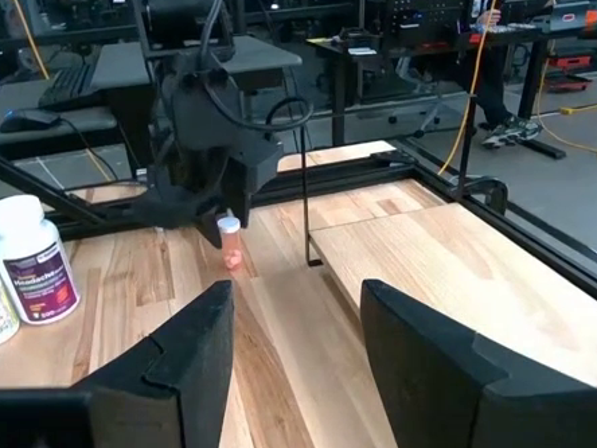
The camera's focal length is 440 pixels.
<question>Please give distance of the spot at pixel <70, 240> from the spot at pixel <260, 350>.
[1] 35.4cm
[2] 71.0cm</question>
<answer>1</answer>
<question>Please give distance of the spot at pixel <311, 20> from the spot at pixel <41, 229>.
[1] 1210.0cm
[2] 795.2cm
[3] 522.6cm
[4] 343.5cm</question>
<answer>4</answer>
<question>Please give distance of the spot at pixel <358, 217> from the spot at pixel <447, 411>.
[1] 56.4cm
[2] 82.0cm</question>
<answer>1</answer>
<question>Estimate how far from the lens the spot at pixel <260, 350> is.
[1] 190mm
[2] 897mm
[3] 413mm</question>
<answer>3</answer>
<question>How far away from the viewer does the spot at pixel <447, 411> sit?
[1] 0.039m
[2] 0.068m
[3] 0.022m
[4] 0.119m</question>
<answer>2</answer>
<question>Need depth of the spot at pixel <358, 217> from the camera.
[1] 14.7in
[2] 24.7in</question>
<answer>2</answer>
